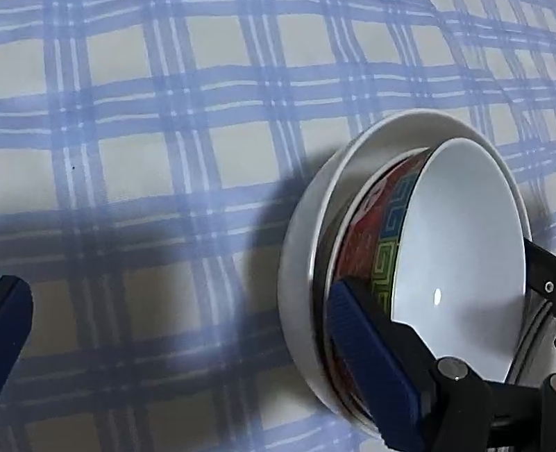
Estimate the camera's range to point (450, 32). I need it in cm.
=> 27.4
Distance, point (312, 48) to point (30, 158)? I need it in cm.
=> 15.1
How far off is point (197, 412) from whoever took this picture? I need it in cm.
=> 16.8
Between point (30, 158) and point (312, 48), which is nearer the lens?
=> point (30, 158)
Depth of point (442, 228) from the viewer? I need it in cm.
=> 17.6
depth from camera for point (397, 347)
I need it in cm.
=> 8.9
